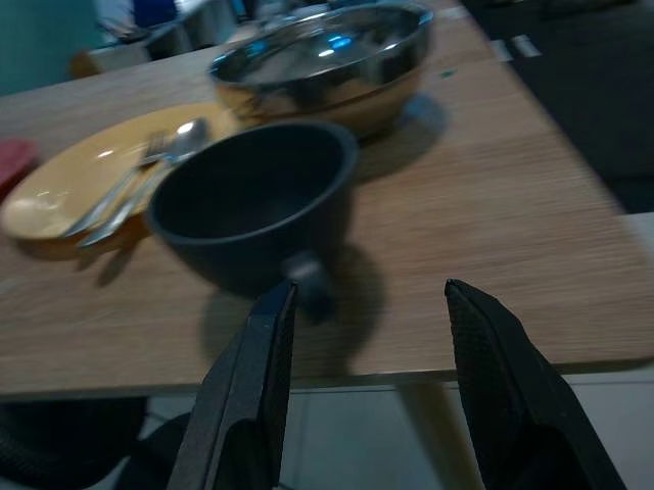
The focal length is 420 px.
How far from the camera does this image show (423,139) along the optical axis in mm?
301

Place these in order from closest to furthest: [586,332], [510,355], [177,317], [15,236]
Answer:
1. [510,355]
2. [586,332]
3. [177,317]
4. [15,236]

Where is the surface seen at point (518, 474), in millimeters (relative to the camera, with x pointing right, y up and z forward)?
(33, -40, 72)

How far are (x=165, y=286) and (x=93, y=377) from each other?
0.059m

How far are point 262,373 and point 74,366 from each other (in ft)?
0.601

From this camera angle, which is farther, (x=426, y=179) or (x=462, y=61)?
(x=462, y=61)

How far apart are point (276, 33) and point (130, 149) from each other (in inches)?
7.00

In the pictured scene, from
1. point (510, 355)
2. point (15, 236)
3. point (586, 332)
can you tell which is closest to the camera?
point (510, 355)

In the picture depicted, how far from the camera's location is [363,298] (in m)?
0.196

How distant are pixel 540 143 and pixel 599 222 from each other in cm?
8.0

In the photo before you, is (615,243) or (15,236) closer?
(615,243)

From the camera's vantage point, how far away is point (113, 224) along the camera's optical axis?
27.1 cm

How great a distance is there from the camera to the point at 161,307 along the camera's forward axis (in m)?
0.225

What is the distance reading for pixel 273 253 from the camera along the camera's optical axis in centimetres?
14.0

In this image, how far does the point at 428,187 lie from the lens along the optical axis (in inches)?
9.94

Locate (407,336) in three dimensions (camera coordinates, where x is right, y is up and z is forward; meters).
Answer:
(0.033, -0.040, 0.173)

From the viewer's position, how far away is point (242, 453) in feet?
0.215

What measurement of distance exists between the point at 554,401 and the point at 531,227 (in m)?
0.156

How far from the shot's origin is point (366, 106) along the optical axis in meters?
0.268

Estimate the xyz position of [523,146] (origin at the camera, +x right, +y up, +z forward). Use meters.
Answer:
(0.123, 0.059, 0.259)

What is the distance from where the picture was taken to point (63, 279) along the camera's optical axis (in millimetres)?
269

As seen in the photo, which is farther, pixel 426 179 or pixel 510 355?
pixel 426 179

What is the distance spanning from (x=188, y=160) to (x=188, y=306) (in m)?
0.077
